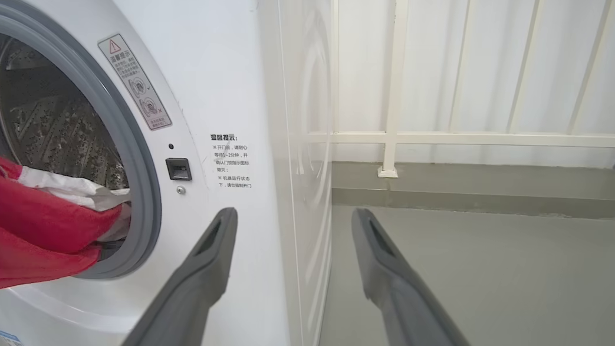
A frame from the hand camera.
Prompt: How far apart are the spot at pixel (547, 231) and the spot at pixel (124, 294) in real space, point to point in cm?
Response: 104.1

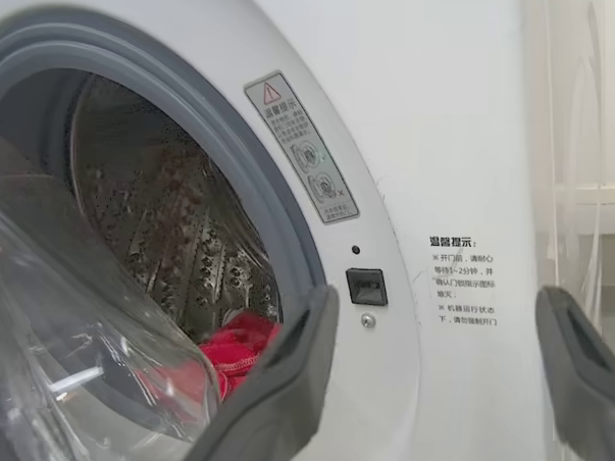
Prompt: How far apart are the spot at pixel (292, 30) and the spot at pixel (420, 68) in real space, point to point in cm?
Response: 6.0

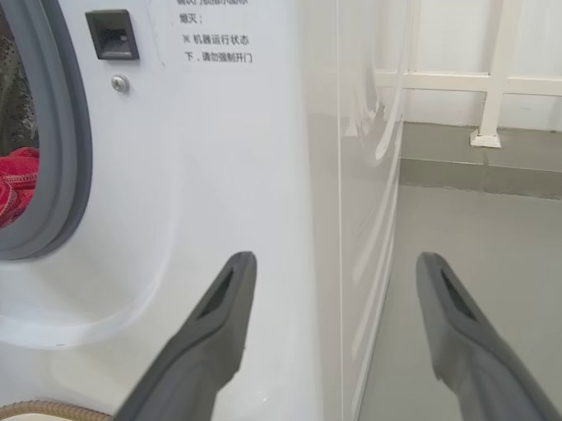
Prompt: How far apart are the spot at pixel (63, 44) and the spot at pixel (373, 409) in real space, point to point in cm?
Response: 48.2

